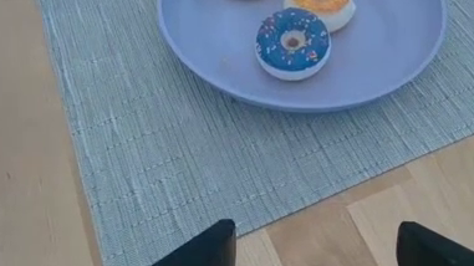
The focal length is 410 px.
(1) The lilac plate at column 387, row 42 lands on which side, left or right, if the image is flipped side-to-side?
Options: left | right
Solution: left
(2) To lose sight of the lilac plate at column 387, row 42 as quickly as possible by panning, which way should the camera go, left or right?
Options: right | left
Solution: left
